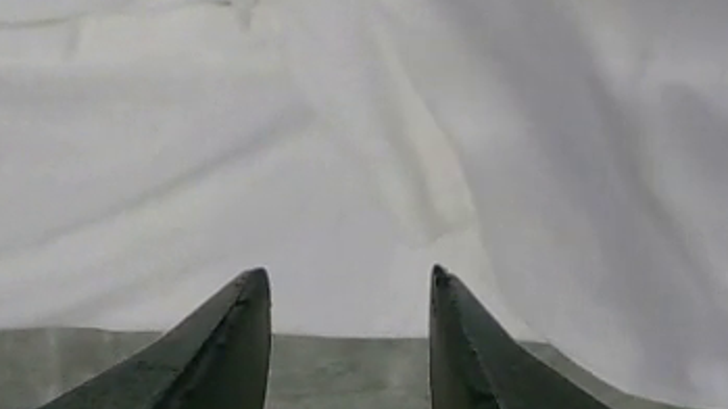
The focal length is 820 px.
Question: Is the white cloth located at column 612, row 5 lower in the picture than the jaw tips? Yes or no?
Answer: no

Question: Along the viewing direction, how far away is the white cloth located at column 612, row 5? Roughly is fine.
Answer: 23 cm

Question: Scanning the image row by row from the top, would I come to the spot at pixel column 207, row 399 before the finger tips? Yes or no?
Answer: no

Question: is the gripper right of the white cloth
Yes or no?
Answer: no

